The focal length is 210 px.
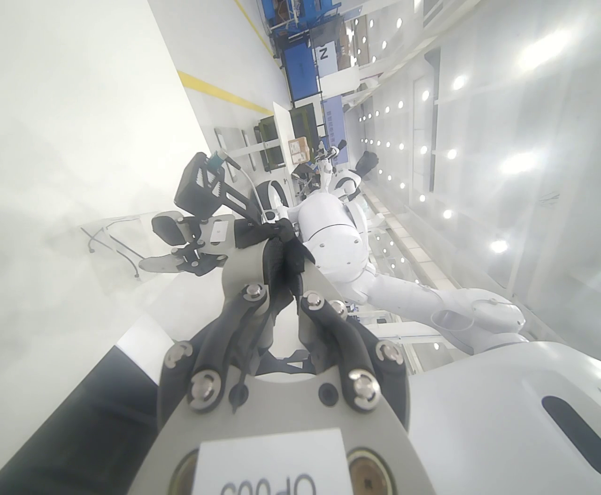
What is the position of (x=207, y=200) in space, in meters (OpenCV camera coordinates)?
(-0.076, -0.042, 0.195)

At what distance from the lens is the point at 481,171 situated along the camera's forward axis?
4136 mm

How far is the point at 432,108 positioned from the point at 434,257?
3.627 metres

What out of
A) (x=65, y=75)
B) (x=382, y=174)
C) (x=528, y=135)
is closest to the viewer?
(x=65, y=75)

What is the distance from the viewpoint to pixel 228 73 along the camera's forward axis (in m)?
2.322

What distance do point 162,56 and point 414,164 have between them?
685.1 cm

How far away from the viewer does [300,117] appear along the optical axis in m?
2.659

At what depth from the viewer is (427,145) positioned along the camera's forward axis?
531.3cm

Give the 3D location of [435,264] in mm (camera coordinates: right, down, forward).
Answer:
(3819, 480, 5447)

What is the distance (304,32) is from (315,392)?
6584 millimetres

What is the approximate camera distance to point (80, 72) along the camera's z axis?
0.933ft

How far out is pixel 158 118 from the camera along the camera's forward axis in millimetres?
412

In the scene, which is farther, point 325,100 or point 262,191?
point 325,100

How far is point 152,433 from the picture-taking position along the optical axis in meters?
0.546

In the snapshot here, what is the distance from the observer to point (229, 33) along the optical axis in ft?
8.303

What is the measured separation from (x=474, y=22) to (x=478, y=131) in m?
1.899

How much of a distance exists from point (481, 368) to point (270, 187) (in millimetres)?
2113

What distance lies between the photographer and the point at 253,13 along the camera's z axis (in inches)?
140.93

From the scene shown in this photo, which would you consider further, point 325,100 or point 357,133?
point 357,133

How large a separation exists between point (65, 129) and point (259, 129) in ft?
8.777

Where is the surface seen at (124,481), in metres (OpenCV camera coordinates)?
(-0.369, 0.527, 0.468)

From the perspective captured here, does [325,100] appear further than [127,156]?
Yes

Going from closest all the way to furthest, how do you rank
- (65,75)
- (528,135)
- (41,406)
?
(41,406), (65,75), (528,135)
